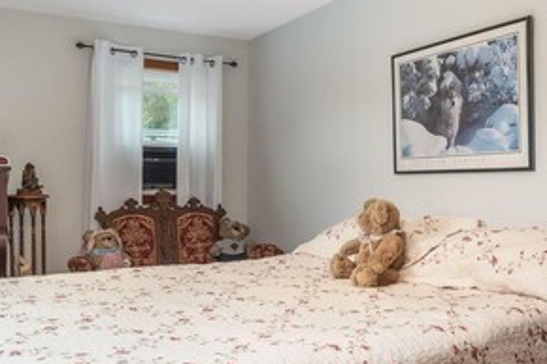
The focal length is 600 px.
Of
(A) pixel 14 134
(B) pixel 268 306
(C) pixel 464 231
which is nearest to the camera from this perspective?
(B) pixel 268 306

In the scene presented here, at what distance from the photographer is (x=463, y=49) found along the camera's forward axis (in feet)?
9.63

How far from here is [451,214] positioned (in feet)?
9.96

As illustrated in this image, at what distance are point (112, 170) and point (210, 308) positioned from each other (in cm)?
254

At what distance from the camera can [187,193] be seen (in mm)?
4573

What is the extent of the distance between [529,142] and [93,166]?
9.60ft

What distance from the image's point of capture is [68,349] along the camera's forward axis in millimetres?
1492

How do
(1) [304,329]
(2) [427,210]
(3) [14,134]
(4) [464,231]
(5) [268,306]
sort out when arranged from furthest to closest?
(3) [14,134]
(2) [427,210]
(4) [464,231]
(5) [268,306]
(1) [304,329]

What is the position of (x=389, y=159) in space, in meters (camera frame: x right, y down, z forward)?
(0.67, -0.13, 3.43)

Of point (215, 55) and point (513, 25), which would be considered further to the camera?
point (215, 55)

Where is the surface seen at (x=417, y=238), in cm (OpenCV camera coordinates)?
(67, 26, 275)

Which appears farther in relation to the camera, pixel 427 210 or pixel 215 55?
pixel 215 55

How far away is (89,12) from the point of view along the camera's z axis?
418 centimetres

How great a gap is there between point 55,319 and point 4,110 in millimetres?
2720

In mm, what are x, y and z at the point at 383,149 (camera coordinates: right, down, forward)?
(646, -187, 3477)

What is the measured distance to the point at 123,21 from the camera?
4.41 metres

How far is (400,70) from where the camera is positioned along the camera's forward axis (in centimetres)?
331

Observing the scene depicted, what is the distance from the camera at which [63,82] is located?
430 cm

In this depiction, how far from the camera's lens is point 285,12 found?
164 inches

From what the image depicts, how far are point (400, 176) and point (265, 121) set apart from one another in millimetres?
1630

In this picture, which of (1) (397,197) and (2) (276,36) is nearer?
(1) (397,197)

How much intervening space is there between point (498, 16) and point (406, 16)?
2.06 feet

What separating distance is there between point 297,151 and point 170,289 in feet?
6.82
